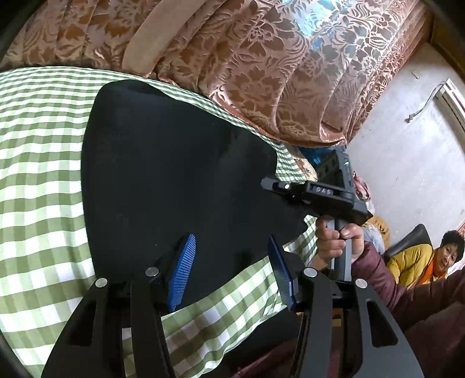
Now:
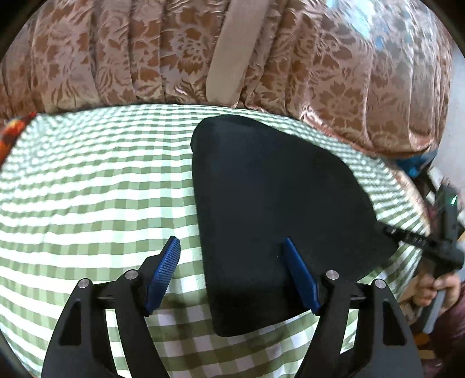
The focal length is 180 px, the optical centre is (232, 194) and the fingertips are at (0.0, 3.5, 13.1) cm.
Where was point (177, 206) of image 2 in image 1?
[73, 178]
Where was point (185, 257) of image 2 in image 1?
[82, 238]
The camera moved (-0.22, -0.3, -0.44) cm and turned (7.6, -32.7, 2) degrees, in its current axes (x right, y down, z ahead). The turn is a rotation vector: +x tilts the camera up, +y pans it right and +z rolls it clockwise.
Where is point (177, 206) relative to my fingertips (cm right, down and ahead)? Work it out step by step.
In image 1: (73, 178)
Lens distortion: too large to triangulate
Depth ~ 20.4 cm
Right of the camera ~ -6.5 cm
Down from the camera ~ 1.4 cm
From the fingertips = (right, down, depth) - fingertips = (-6.5, 1.4, 20.4) - (0.0, 3.5, 13.1) = (-6.5, -2.1, 7.3) cm
Would the fingertips close on that exact spot? no
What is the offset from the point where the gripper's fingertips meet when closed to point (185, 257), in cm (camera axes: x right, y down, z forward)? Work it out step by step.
In image 1: (82, 238)
Lens distortion: too large to triangulate
Depth ~ 16.1 cm
Right of the camera ~ -4.5 cm
Down from the camera ~ 6.1 cm
From the fingertips = (right, down, depth) - fingertips = (-4.5, 6.1, 16.1) - (0.0, 3.5, 13.1) = (-4.5, 2.6, 3.0) cm
Would the fingertips close on that exact spot? no
